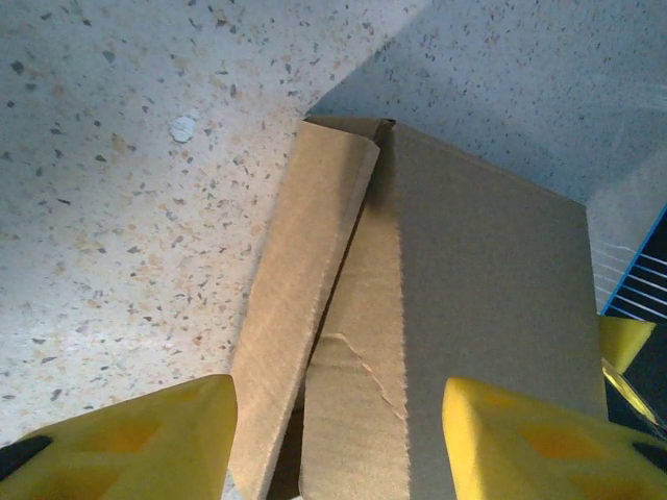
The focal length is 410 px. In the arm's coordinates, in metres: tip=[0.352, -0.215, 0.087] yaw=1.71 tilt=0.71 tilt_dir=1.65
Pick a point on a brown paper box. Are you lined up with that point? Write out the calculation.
Brown paper box: at (464, 271)
Spot straight below the gripper: (201, 266)
Error right in the picture ≈ 0.074 m
Error up in the picture ≈ -0.004 m
Picture right, in the arm's axes = (cos(yaw), sin(yaw)) = (cos(1.71), sin(1.71)) = (-0.139, 0.990)
Picture up, in the arm's axes = (-sin(yaw), cos(yaw)) = (-0.990, -0.139)
Move = error right × picture right + error up × picture up = 0.074 × (-0.139, 0.990) + (-0.004) × (-0.990, -0.139) = (-0.006, 0.074) m
Target = tip + move = (0.352, -0.215) + (-0.006, 0.074) = (0.346, -0.141) m
Length of the move = √((-0.006)² + 0.074²) = 0.074 m
Lined up (within 0.02 m)? 0.074 ≥ 0.02, so no
